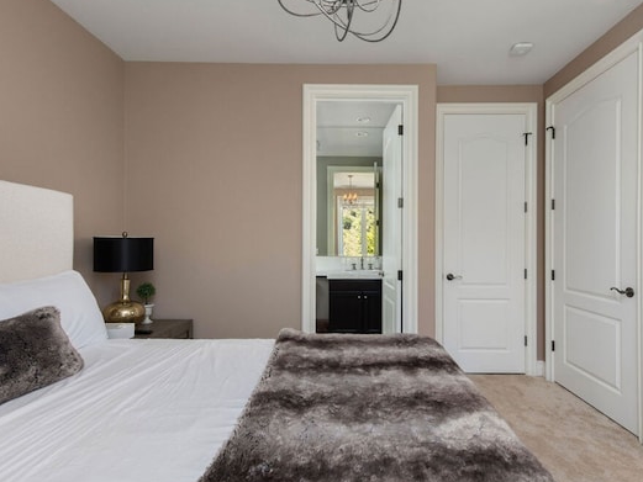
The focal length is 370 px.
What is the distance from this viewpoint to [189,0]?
232 centimetres

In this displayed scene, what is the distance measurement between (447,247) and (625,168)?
1454mm

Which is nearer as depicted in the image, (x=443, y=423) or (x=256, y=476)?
(x=256, y=476)

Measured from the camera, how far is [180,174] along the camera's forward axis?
10.1ft

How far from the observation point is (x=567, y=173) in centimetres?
285

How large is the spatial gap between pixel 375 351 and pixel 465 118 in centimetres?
261

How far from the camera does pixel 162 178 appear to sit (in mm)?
3087

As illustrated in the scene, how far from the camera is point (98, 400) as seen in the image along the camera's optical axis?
4.14 feet

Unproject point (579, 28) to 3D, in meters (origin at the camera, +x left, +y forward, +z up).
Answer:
(-1.77, 2.42, 1.45)

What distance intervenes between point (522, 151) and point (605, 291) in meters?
1.46

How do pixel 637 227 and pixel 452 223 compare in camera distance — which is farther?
pixel 452 223

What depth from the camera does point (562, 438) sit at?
2187mm

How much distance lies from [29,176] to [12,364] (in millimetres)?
1363

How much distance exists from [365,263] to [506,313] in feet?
6.52

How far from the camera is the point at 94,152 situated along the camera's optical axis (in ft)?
9.07

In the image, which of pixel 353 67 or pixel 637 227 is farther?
pixel 353 67

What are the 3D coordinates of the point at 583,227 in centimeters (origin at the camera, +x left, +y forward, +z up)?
(-199, 265, 10)

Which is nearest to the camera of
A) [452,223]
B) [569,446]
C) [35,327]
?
[35,327]

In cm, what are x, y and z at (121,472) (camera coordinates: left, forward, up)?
(43, 82, -50)

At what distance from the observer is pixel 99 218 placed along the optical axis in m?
2.81

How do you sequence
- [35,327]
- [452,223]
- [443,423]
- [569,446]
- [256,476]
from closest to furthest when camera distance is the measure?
[256,476]
[443,423]
[35,327]
[569,446]
[452,223]

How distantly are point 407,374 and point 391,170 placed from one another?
2.33 m

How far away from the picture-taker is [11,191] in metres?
1.95
